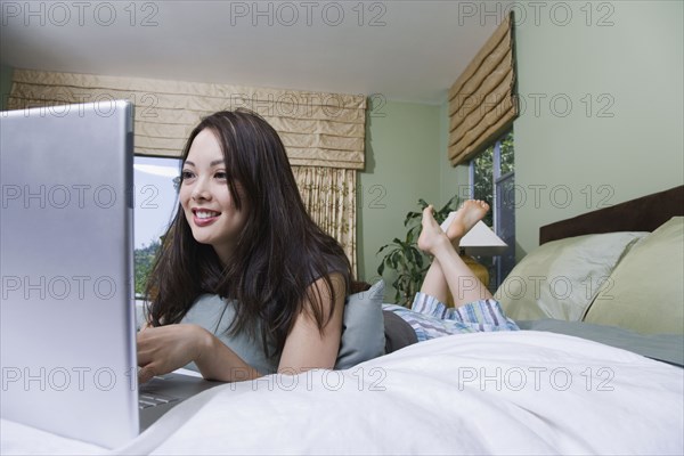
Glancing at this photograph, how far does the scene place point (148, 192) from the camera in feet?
16.5

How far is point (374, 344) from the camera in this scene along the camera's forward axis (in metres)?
0.93

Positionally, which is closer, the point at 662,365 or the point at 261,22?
the point at 662,365

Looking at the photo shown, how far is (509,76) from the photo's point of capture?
3.63 m

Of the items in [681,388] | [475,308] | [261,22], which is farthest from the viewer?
[261,22]

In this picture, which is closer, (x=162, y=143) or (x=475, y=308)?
(x=475, y=308)

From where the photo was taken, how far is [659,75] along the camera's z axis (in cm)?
216

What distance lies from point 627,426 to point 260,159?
2.25ft

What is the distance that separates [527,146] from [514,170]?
27cm

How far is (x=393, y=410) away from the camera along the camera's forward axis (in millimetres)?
455

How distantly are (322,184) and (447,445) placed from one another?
15.9 ft

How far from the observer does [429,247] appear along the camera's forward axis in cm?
190

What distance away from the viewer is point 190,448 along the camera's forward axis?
0.39m

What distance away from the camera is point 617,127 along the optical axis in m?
2.48

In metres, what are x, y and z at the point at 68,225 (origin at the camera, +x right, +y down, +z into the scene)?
(-0.20, 0.00, 0.37)

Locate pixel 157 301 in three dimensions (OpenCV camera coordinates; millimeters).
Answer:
(-385, 154, 1067)

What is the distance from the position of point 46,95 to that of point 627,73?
480 cm

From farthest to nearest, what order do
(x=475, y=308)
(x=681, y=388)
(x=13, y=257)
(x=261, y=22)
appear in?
(x=261, y=22) → (x=475, y=308) → (x=681, y=388) → (x=13, y=257)

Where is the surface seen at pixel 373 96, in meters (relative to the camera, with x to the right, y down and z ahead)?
(0.33, -1.37, 5.31)

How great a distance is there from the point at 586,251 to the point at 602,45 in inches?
51.4

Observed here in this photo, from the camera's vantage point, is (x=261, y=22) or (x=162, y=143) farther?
(x=162, y=143)

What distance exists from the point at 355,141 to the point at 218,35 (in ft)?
5.73

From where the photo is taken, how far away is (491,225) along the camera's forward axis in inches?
172
